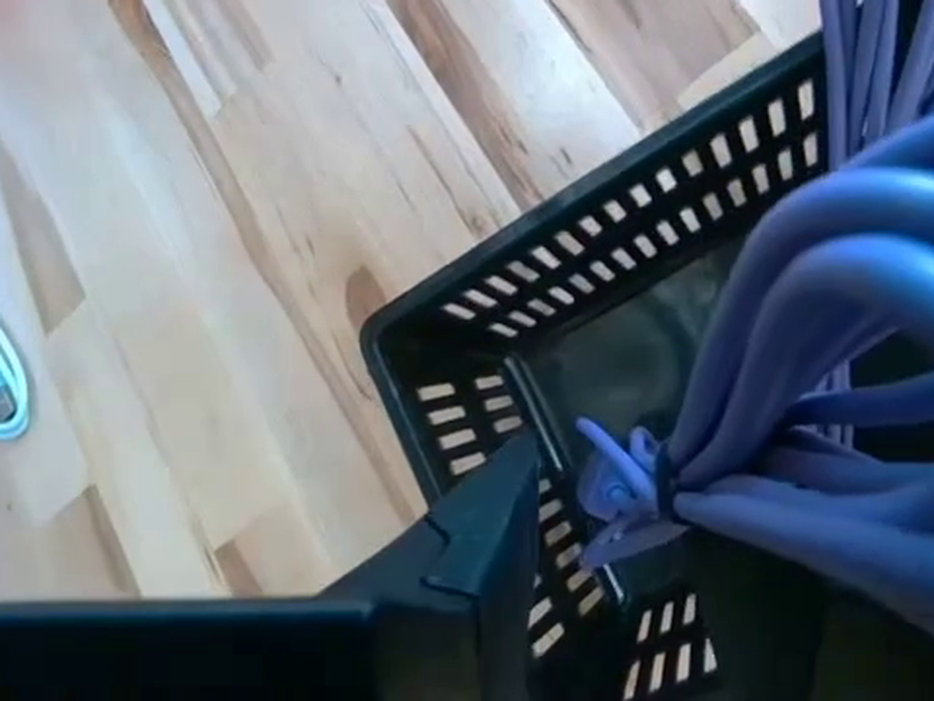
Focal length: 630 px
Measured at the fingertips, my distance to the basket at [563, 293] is 7.9 centimetres.
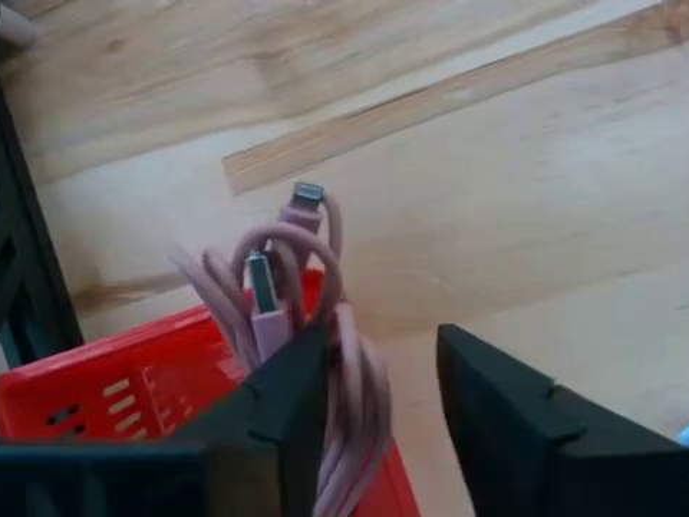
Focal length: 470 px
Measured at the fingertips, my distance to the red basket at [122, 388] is 12.0 centimetres.
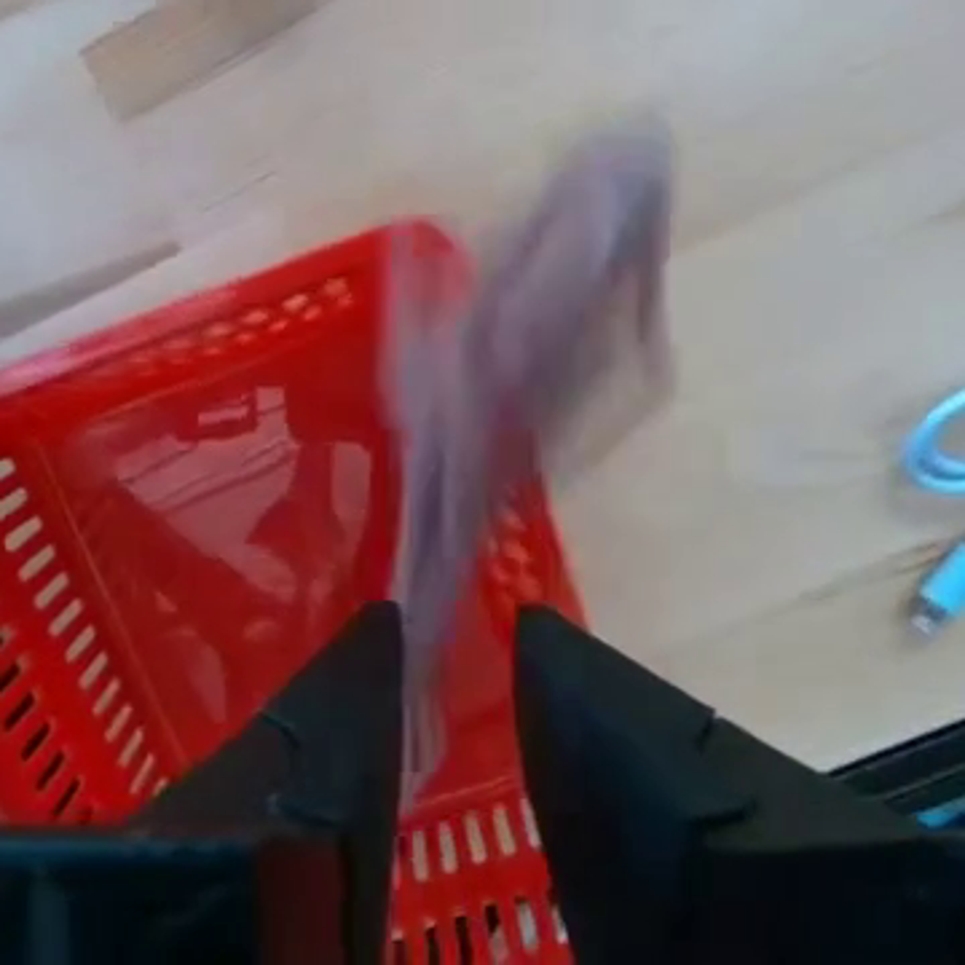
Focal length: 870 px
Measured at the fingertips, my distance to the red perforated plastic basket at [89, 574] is 12.4 centimetres.
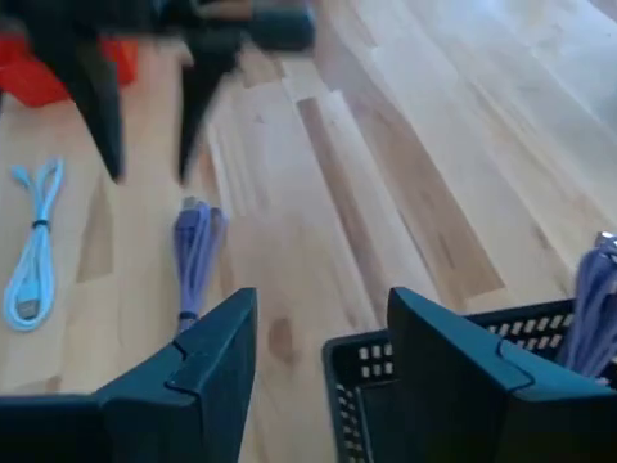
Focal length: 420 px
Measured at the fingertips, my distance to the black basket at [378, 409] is 17.0 centimetres.
